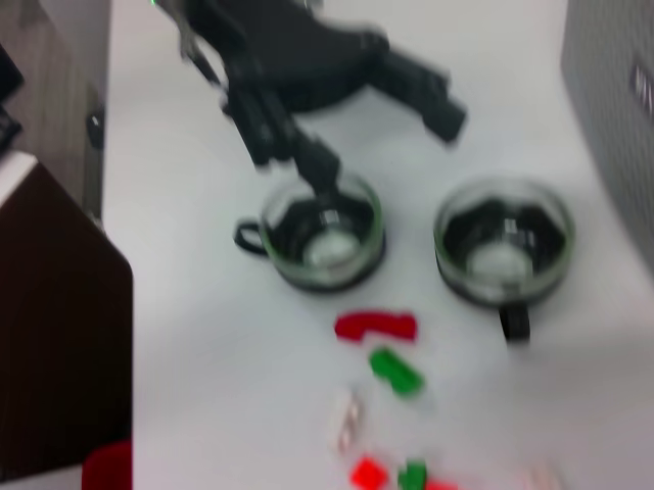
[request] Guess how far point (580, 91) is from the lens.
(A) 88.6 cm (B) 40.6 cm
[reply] B
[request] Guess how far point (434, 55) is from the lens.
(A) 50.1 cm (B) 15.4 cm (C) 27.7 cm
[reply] A
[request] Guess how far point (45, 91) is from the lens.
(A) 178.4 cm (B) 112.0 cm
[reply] A
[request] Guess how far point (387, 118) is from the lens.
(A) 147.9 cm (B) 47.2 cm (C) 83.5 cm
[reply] B
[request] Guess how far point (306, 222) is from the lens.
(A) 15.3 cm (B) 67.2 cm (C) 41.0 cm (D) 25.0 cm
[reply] C
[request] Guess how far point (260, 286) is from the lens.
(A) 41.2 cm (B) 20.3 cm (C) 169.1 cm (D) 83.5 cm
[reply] A
